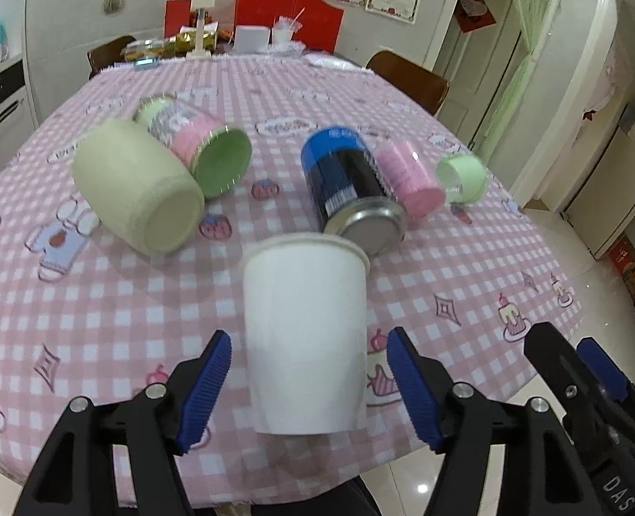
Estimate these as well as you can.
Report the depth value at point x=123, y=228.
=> 0.151 m.
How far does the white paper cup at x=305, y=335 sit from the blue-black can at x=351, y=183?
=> 0.114 m.
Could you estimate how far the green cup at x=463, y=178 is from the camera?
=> 0.288 m.
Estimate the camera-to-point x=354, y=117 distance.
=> 0.438 m.
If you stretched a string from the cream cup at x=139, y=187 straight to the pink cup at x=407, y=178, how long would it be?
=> 0.214 m.
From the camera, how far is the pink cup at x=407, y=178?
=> 0.243 m.
